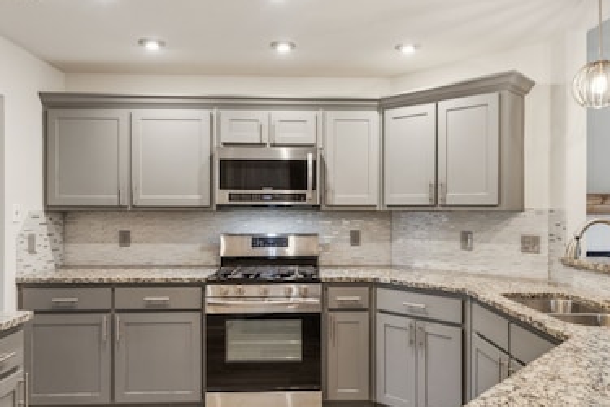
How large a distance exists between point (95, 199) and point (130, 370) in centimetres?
127

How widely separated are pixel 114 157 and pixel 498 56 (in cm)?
290

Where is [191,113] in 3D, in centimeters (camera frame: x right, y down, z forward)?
(-86, -68, 341)

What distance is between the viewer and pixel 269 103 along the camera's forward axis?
3.43 metres

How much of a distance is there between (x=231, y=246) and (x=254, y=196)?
19.6 inches

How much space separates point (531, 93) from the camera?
3021mm

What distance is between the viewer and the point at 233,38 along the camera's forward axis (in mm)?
2926

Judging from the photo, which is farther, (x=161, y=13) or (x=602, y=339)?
(x=161, y=13)

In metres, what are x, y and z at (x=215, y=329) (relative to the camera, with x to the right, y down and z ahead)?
(-0.60, 0.85, 2.99)

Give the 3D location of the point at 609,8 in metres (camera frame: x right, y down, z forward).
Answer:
(1.72, -1.09, 2.51)

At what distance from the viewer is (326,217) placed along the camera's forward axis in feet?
12.1

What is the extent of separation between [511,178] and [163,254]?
2694 mm

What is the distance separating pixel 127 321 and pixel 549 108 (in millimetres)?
3172

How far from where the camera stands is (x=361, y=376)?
10.1ft

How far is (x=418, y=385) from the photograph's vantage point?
9.39ft

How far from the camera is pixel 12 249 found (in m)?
2.99

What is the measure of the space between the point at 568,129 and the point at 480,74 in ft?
2.45

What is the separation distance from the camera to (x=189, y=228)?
368 cm

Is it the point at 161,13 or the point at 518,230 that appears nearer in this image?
the point at 161,13

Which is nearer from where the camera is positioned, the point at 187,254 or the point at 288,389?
the point at 288,389

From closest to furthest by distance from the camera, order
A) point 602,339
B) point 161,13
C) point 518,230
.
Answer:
point 602,339 → point 161,13 → point 518,230

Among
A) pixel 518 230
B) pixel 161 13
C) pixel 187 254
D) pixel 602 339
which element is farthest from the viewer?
pixel 187 254

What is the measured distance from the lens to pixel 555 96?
292 cm
